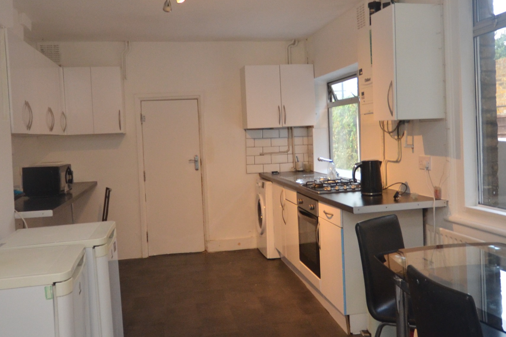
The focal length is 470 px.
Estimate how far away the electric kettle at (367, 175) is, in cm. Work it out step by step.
Opposite edges: (367, 160), (367, 193)
True size ≈ 24.9 cm
Apparent size = 193 − 160 = 33 px
Distance from the camera = focal length × true size ÷ apparent size = 470 × 24.9 ÷ 33 = 354.6 cm
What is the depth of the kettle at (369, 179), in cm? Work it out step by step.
Opposite edges: (367, 160), (368, 193)
True size ≈ 25.0 cm
Apparent size = √((368 − 367)² + (193 − 160)²) = 33 px
Distance from the camera = focal length × true size ÷ apparent size = 470 × 25.0 ÷ 33 = 356.1 cm
